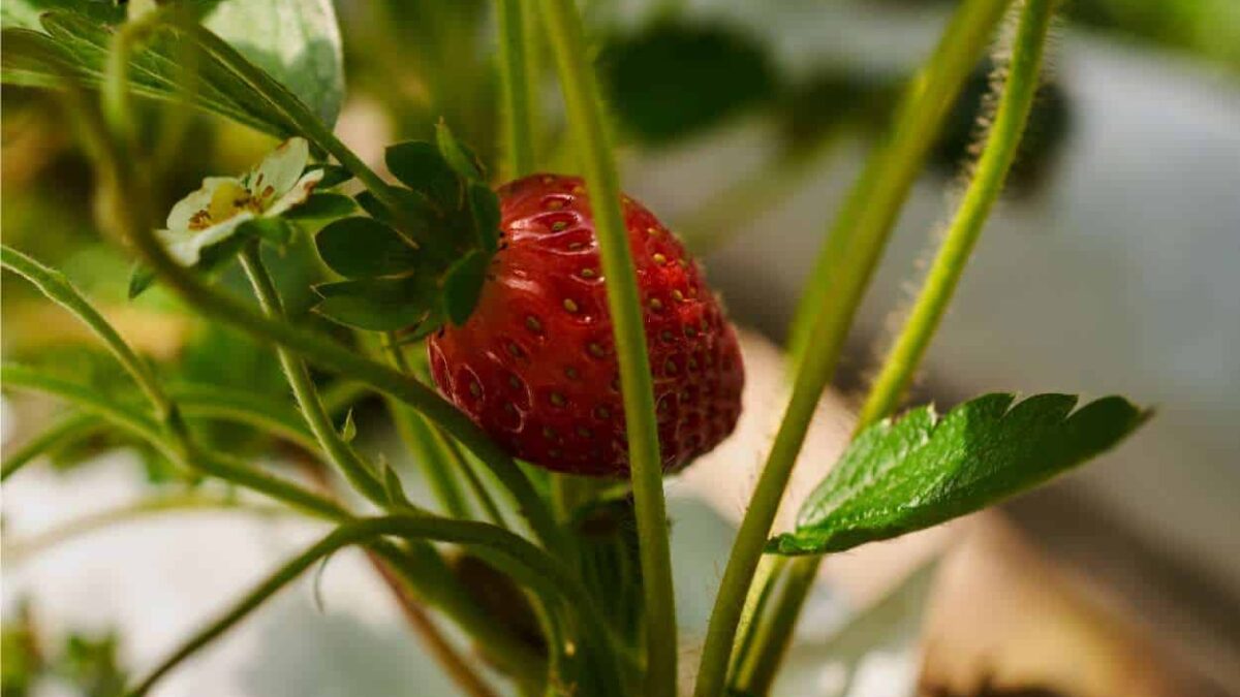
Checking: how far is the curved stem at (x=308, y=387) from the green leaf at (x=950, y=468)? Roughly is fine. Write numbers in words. Three inches.
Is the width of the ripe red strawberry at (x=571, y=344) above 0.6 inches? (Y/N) Y.
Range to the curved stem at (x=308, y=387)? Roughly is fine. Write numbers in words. Eight inches.
